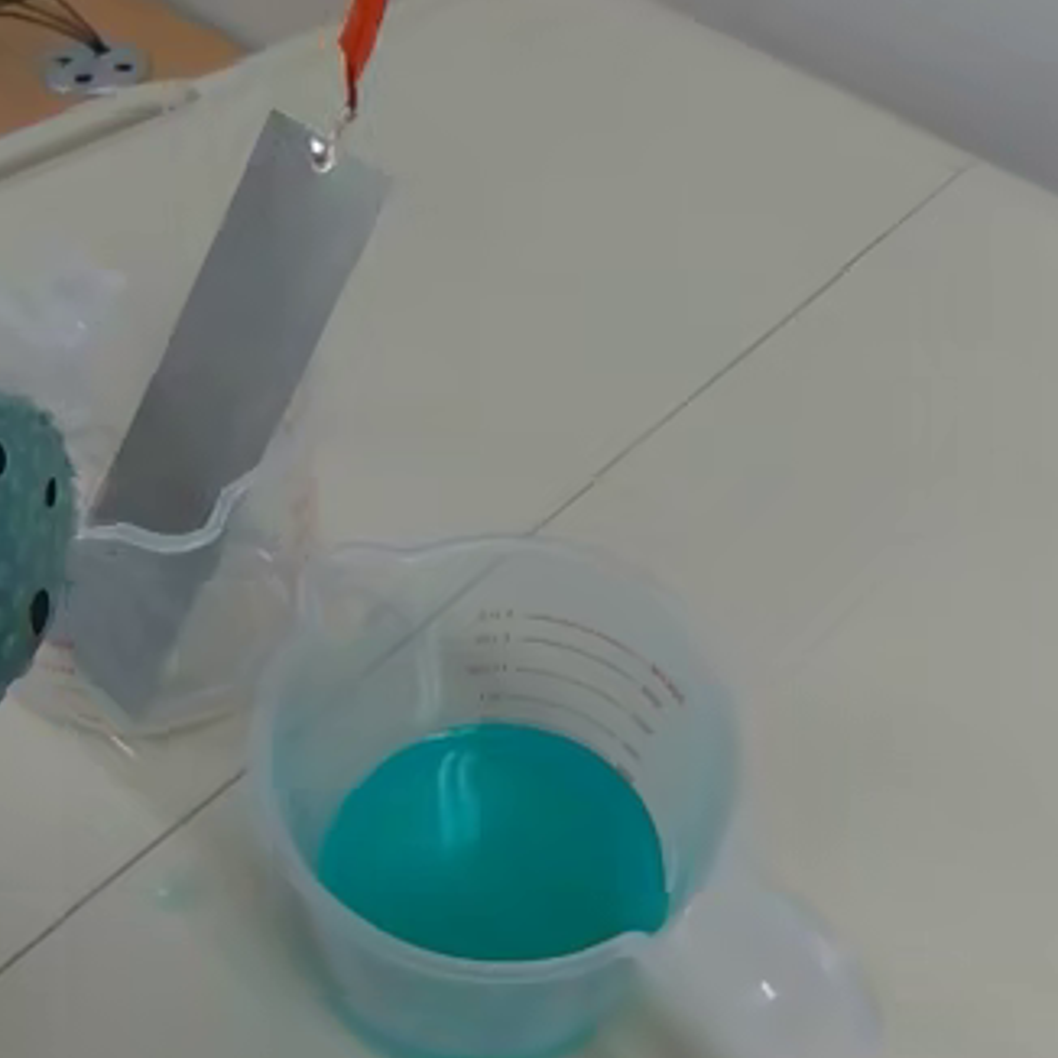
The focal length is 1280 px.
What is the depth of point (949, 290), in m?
0.514
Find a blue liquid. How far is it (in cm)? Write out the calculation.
Pixel: (498, 845)
Opposite edges: (322, 842), (657, 842)
Apparent size = 657 - 322 = 335 px
Actual size ~ 7.5 cm
Depth = focal length * actual size / apparent size = 1280 * 7.5 / 335 = 28.7 cm
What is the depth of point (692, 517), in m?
0.409
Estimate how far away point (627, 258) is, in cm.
50.1
